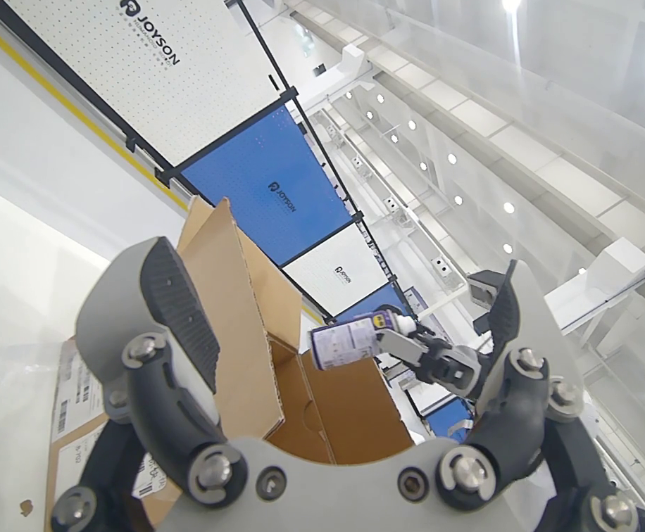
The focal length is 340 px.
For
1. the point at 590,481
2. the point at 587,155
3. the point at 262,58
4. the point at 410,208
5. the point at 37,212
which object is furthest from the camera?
the point at 410,208

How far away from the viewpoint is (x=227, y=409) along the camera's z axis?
225 mm

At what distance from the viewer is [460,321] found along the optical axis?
656.0 cm

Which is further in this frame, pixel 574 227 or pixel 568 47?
pixel 574 227

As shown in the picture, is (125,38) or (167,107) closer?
(125,38)

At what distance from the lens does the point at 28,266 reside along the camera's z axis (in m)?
0.42

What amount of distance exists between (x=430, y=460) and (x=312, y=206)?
3.18 m

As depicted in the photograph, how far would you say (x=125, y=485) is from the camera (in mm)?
76

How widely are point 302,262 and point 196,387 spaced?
357.7cm

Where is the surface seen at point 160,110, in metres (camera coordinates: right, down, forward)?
(-1.049, -1.002, 2.152)

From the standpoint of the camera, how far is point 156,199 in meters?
2.24

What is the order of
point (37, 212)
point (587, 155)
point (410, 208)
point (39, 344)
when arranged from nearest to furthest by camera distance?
point (39, 344)
point (37, 212)
point (587, 155)
point (410, 208)

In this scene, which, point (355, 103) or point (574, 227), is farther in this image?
point (355, 103)

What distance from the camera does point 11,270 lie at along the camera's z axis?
0.40m

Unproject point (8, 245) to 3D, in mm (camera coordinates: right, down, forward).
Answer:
(-382, -24, 412)

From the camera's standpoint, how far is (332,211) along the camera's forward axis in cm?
331.1

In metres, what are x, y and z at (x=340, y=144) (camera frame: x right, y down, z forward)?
(0.409, -2.750, 7.480)

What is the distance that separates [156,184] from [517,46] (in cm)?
511.9

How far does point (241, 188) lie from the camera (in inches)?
109.69

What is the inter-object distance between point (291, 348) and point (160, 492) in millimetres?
351

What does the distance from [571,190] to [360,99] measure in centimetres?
500.6

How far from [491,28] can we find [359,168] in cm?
354.5

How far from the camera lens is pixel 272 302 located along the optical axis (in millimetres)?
580
